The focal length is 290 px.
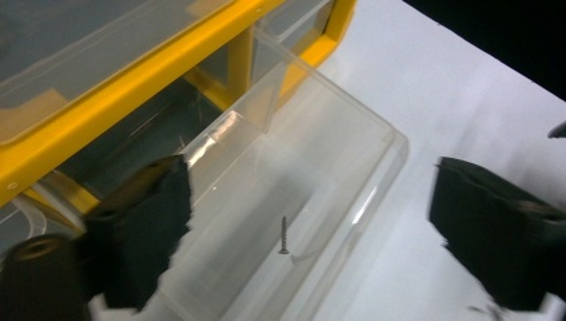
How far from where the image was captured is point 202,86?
0.22 meters

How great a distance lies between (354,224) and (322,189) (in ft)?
0.39

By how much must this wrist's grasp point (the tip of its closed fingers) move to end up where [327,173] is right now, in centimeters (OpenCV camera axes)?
(2.8, 0.3, 12.8)

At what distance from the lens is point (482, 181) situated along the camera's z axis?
76mm

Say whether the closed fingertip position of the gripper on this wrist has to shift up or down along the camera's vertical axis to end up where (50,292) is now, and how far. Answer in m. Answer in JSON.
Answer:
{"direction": "down", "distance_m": 0.016}

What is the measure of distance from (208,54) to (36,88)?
0.07 m

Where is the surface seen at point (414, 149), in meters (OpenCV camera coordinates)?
(0.121, -0.011, 0.267)

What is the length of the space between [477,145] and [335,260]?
248 mm

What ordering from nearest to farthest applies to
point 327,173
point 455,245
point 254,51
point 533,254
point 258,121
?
point 533,254
point 455,245
point 254,51
point 258,121
point 327,173

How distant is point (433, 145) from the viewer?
27.3 cm

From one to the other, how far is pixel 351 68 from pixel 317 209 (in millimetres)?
155

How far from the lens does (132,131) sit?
0.21 m

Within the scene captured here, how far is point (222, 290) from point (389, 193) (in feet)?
0.50

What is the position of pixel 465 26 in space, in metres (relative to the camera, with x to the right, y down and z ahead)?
(0.231, -0.171, 0.365)

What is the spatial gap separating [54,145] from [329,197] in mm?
181

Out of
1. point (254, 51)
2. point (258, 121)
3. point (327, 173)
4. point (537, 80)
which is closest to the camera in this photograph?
point (254, 51)

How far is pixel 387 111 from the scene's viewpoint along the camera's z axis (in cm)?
28.1

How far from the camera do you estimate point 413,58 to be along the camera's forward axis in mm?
318

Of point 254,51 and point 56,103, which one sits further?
point 254,51

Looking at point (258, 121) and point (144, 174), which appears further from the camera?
point (258, 121)

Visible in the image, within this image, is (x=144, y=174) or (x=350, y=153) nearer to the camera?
(x=144, y=174)

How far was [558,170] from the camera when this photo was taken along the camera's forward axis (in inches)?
11.21

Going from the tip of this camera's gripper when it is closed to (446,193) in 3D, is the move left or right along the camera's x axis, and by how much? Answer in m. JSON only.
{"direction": "right", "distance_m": 0.039}

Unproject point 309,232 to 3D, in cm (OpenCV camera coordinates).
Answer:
(1.9, 5.3, 21.8)

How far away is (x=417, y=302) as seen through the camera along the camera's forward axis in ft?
0.69

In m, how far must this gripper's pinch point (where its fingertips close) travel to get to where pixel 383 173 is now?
0.04

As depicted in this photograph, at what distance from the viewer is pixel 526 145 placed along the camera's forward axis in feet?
0.96
